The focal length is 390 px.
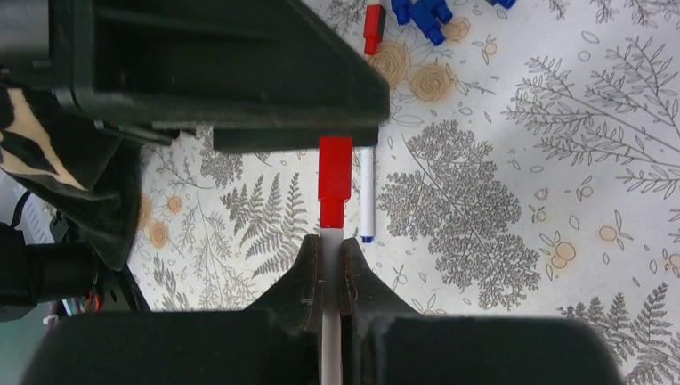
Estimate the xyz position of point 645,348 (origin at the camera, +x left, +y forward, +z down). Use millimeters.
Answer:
(-168, 209, 86)

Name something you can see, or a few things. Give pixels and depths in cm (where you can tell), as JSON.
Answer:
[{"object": "tabletop", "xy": [578, 160], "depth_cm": 23.1}, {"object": "white pen", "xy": [333, 321]}]

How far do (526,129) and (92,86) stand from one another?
23.6 cm

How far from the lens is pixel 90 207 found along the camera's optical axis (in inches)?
15.31

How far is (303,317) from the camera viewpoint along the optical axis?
7.3cm

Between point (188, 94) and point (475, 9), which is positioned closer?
point (188, 94)

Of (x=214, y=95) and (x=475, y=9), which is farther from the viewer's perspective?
(x=475, y=9)

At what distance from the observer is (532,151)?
0.243 metres

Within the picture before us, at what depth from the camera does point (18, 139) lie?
33.0 cm

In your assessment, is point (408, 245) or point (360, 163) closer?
point (408, 245)

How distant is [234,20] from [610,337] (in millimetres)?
250

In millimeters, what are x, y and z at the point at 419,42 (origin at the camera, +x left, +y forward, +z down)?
(-58, 284, -110)

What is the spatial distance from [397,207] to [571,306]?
0.408 ft

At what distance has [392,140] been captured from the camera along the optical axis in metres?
0.287

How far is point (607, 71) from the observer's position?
0.228 metres

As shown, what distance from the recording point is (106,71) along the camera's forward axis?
99 mm

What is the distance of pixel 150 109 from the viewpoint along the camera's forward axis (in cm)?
10.0

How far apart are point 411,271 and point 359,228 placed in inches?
2.00
